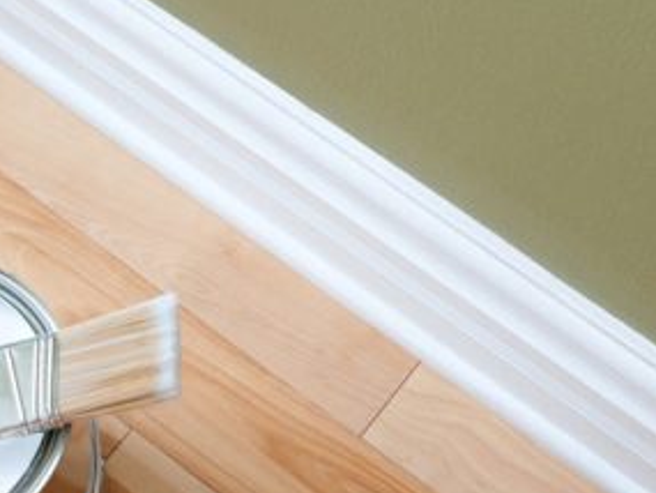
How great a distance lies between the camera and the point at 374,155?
1.15m

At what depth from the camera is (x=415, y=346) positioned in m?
1.25

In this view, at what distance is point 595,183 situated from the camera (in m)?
0.99

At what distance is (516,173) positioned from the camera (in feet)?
3.44

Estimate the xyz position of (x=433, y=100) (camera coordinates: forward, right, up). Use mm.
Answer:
(1044, 65, 90)

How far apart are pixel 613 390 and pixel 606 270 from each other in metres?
0.11

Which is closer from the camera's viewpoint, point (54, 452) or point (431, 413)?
point (54, 452)

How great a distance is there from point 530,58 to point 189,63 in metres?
0.34

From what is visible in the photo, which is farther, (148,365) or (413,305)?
(413,305)

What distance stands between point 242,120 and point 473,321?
22cm

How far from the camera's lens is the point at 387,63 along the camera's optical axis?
104cm

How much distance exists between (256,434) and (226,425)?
0.07 ft

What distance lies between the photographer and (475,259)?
3.74 feet

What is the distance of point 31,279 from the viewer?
4.16 ft

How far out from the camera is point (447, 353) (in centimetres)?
124

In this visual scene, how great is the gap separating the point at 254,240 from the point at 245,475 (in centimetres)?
18

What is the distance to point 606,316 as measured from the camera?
3.65 feet

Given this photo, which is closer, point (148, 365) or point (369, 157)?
point (148, 365)

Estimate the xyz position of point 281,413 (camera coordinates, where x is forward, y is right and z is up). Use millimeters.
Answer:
(1235, -33, -120)

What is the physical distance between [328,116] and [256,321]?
183 mm

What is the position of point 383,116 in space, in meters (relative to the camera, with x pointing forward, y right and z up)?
(1.11, 0.04, 0.08)
